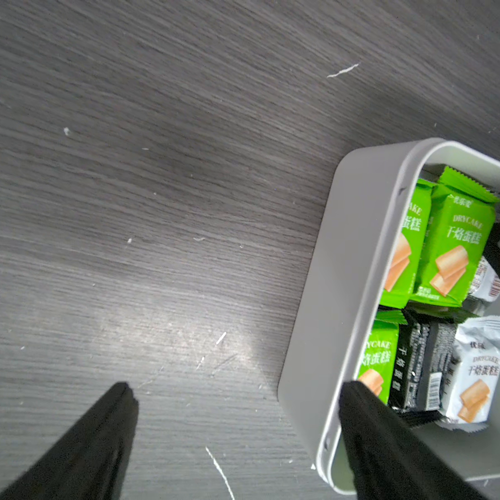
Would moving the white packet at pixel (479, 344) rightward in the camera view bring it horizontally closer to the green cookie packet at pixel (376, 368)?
no

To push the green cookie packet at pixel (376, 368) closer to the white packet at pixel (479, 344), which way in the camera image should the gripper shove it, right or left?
right

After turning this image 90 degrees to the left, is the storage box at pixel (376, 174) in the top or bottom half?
top

